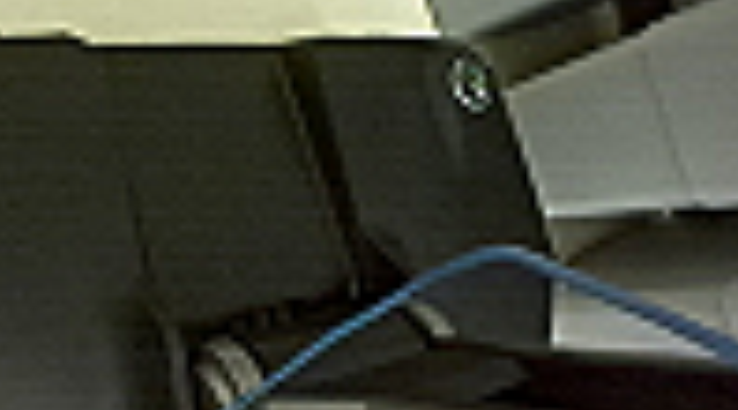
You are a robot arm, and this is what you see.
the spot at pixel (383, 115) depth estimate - 62.7 centimetres
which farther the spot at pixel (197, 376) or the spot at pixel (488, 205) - The spot at pixel (488, 205)
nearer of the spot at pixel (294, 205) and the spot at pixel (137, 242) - The spot at pixel (137, 242)
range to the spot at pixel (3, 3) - 71.2 centimetres
